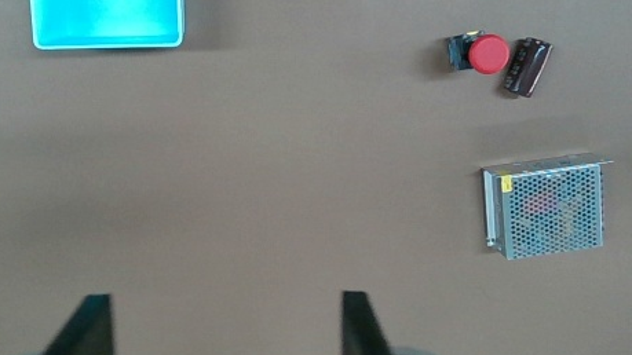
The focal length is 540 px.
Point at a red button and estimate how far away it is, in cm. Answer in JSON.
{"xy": [488, 52], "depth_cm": 51.2}
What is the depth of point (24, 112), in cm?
59.1
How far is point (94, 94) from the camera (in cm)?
58.9
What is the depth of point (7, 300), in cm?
62.8
